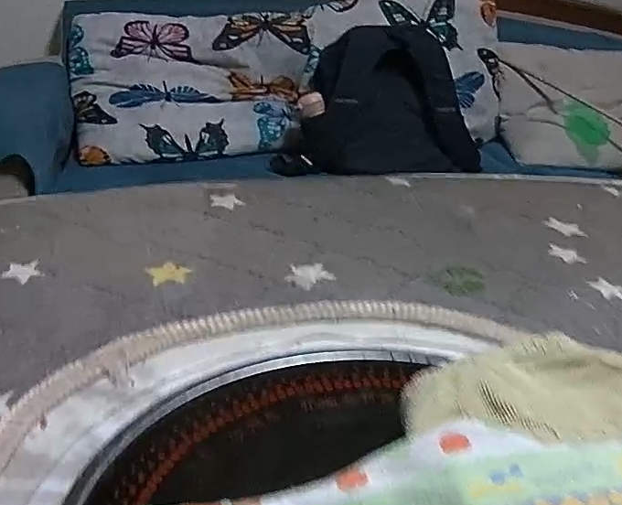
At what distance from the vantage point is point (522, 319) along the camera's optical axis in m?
0.333

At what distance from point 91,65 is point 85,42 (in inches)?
2.82

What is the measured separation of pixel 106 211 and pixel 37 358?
0.167 m

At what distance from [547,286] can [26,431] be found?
0.927 feet

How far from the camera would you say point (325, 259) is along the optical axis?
1.242 feet

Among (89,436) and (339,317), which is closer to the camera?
(89,436)

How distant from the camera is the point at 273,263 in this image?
37.2 centimetres

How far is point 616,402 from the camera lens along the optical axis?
251 mm

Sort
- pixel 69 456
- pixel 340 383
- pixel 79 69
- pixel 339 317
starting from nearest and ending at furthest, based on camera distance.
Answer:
pixel 69 456, pixel 340 383, pixel 339 317, pixel 79 69

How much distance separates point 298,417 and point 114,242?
183mm

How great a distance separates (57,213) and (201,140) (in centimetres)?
114.3

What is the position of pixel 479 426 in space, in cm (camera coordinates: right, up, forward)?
(5.5, -5.5, 21.0)

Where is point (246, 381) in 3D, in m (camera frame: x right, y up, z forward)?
(-0.027, -0.053, 0.277)

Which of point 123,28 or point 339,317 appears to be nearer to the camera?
point 339,317

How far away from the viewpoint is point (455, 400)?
0.237 meters

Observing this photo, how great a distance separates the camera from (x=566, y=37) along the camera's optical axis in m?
1.965

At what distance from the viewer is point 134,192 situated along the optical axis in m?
0.463

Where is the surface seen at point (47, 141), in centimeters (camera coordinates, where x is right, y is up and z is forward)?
(-51.8, 23.9, 127.7)

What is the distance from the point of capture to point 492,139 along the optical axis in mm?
1844

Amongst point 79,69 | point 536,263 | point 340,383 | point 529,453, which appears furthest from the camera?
point 79,69

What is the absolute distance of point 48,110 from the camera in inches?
52.24

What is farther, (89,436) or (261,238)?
(261,238)

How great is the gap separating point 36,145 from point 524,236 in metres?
1.014
